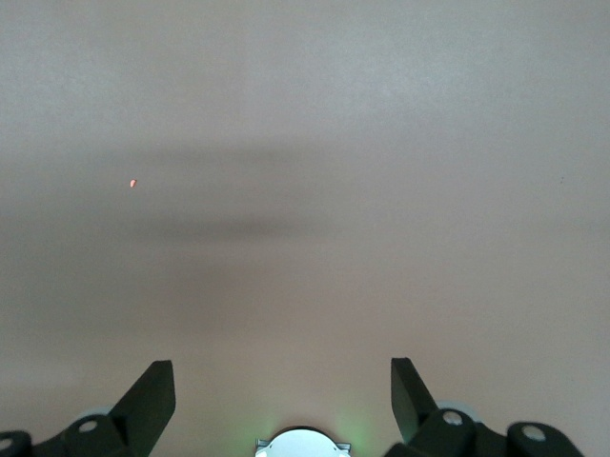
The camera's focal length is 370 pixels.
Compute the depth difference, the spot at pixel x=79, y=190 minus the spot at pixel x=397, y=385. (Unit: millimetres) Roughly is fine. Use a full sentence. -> The distance from the camera to the spot at pixel x=79, y=190 exceeds that to the spot at pixel x=397, y=385 by 435 mm.
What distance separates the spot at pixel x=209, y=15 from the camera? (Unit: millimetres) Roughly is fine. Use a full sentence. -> Along the camera's viewing axis, the spot at pixel x=209, y=15 is 489 mm out.
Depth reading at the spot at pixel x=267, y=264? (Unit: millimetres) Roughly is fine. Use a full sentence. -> As far as I can tell, the spot at pixel x=267, y=264 is 601 mm from the camera.
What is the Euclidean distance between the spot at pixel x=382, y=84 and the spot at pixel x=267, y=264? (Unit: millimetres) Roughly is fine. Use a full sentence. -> The distance of the spot at pixel x=382, y=84 from the spot at pixel x=267, y=264 is about 322 mm.
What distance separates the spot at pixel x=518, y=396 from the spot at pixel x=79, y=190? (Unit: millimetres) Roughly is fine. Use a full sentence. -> The segment joining the spot at pixel x=518, y=396 and the spot at pixel x=79, y=190 has a length of 830 mm.
